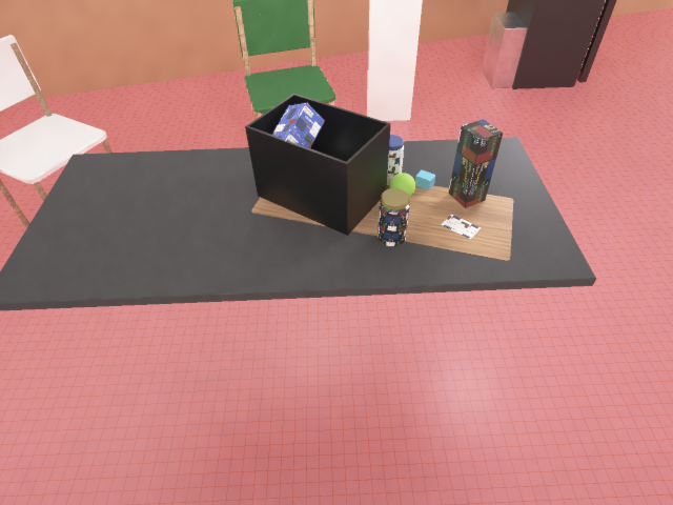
As far as I can tell, the block at (425, 180) is four feet from the camera.
The depth of the card at (461, 226) is four feet.
Relative to the camera, the spot at pixel (211, 247) sits at a depth of four feet.
